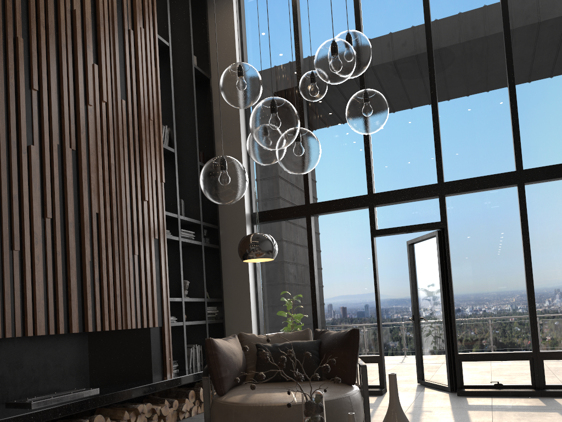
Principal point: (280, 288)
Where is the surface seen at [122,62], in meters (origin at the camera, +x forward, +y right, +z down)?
(4.95, -1.63, -2.33)

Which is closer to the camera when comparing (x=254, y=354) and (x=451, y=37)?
(x=254, y=354)

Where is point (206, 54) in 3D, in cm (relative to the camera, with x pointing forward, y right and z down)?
(693, -108, -339)

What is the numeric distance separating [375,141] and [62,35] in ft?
12.3

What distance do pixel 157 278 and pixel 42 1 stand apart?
8.74 feet

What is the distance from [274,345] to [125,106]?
113 inches

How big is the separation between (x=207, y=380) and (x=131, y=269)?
146cm

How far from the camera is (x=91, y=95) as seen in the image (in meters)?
4.47

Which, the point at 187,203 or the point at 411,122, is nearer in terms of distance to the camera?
the point at 411,122

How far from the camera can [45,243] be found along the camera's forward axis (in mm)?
3906

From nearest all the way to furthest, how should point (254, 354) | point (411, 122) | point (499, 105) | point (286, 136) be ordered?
point (286, 136) < point (254, 354) < point (499, 105) < point (411, 122)

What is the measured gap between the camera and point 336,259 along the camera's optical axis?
6.39m

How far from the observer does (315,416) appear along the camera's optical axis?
244cm

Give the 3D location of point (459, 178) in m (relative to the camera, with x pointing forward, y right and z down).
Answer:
(5.80, 2.16, -1.34)

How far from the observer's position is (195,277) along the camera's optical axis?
251 inches

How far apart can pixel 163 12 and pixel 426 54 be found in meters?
3.34

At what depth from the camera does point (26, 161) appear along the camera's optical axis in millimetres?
3765

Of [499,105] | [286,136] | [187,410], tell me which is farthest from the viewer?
[499,105]

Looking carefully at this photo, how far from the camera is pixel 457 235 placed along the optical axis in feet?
19.0

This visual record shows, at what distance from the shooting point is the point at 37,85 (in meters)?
3.93

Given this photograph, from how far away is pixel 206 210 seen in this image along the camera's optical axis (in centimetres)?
685

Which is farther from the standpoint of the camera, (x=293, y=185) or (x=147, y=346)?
(x=293, y=185)

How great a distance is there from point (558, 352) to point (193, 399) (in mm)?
4059
